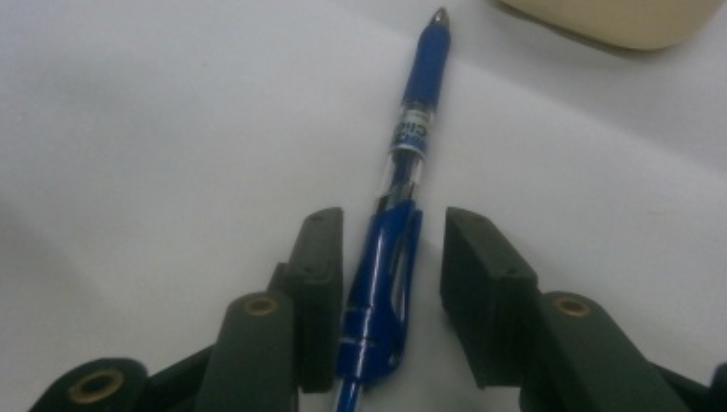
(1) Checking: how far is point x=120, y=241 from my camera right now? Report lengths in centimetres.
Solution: 12.1 centimetres
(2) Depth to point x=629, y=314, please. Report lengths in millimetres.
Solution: 104 millimetres
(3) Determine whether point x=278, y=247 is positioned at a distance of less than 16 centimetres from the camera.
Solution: yes
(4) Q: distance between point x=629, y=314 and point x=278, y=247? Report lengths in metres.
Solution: 0.095 metres
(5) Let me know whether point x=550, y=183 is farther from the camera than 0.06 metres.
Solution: yes
